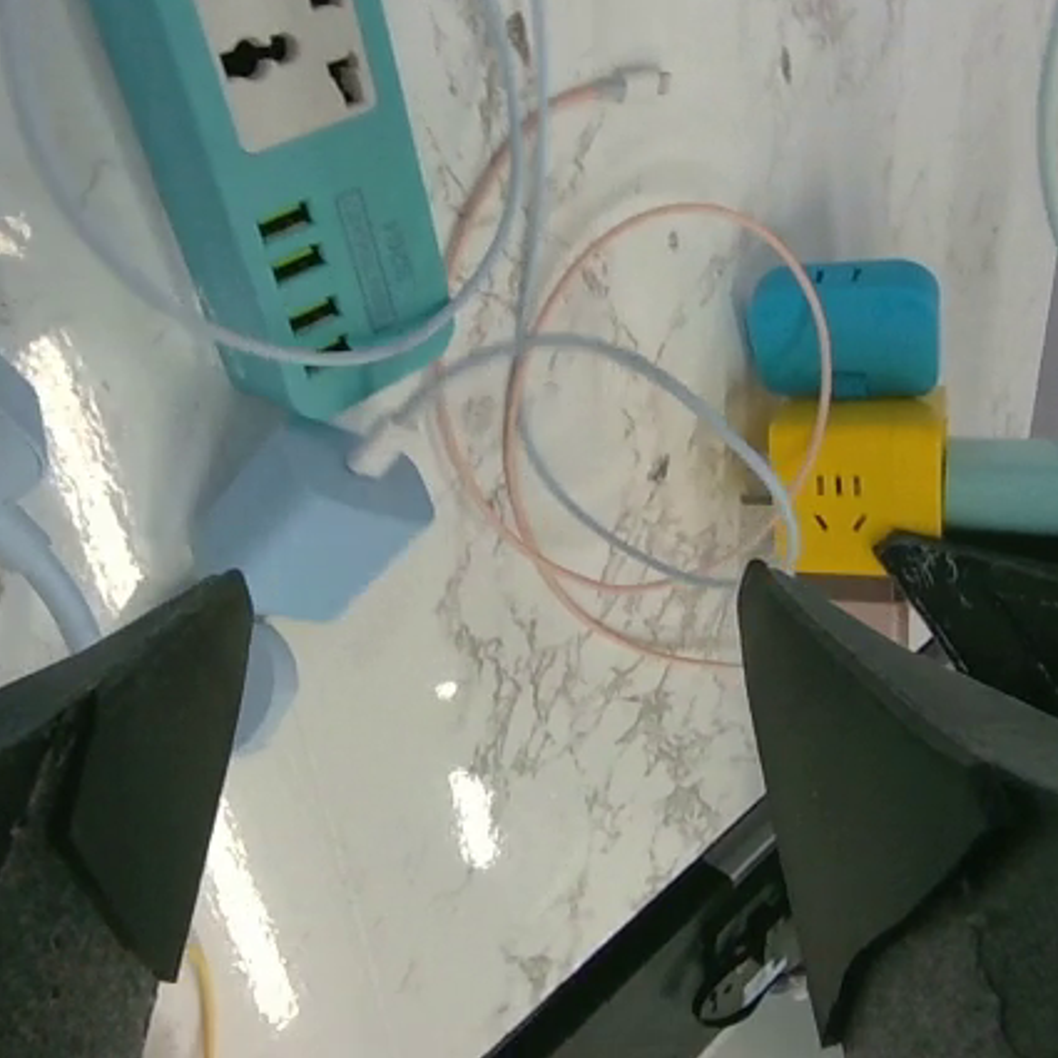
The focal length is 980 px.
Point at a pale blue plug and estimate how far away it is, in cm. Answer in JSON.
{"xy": [314, 529], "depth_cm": 22.1}
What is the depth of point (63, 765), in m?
0.085
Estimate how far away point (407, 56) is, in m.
0.245
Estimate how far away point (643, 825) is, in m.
0.437
